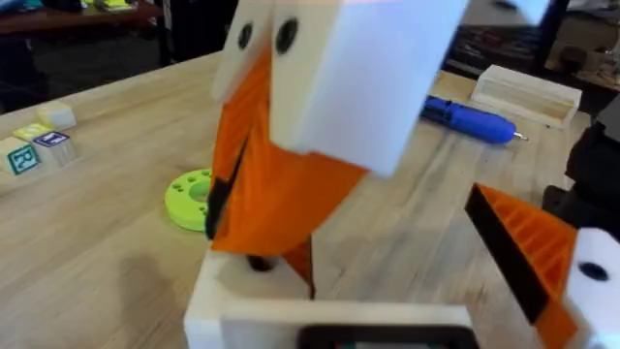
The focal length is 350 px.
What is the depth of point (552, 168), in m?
0.57
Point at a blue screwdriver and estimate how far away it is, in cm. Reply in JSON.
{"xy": [480, 124], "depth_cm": 60.3}
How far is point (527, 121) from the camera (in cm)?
70.7
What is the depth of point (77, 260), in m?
0.33
